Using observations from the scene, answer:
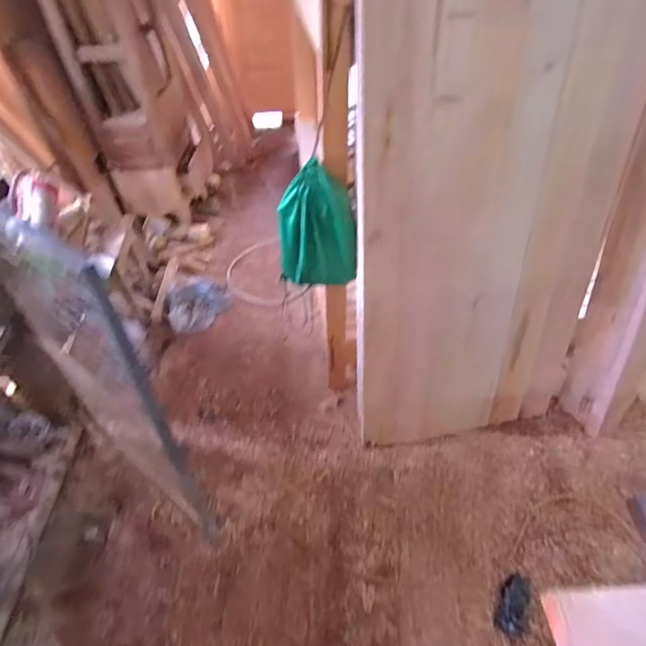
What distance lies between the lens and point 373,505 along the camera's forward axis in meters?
1.552

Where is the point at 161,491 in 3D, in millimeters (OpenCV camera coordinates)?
(-566, 591, 1567)

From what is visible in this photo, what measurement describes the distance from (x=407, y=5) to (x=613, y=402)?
56.74 inches

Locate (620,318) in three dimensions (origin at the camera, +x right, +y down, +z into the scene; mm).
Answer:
(957, -14, 1437)

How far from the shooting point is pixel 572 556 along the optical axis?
142.7cm

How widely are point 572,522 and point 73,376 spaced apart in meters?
1.763

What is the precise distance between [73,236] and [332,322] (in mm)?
1171

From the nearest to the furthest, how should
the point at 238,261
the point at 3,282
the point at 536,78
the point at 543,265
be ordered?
the point at 536,78 < the point at 3,282 < the point at 543,265 < the point at 238,261

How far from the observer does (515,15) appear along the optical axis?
99.3cm

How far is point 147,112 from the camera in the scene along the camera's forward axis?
2380mm

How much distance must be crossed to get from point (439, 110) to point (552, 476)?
4.230 feet

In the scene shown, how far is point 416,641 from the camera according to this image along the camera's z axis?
1.270 meters

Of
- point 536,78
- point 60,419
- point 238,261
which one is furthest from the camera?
point 238,261

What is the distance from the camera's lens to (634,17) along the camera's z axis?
1.019m

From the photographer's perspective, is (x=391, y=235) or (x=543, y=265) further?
(x=543, y=265)

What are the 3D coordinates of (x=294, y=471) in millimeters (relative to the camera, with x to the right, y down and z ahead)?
(-105, 548, 1647)

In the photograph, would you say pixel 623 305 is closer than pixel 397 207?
No

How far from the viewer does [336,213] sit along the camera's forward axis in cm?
126.2

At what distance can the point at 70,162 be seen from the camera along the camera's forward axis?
94.22 inches

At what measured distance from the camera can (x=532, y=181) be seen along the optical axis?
1177 mm

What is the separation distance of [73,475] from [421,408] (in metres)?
1.250

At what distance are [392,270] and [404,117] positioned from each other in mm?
407

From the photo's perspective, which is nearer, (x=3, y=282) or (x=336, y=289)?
(x=3, y=282)
